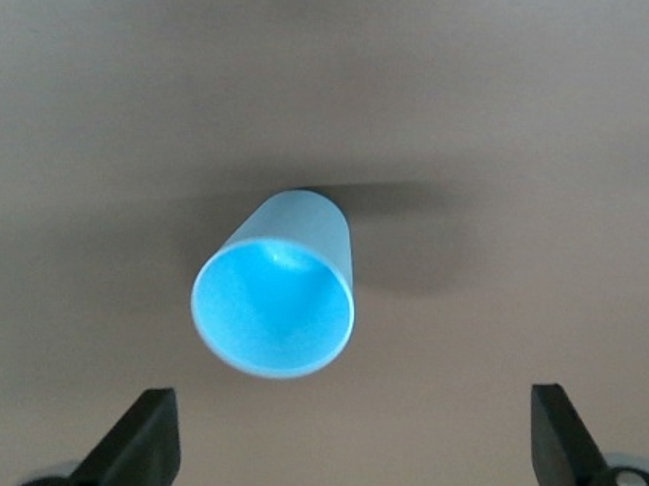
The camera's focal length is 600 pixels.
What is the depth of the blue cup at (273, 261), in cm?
31.6
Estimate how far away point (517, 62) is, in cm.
32.1
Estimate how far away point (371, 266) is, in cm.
36.9
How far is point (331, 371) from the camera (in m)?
0.398
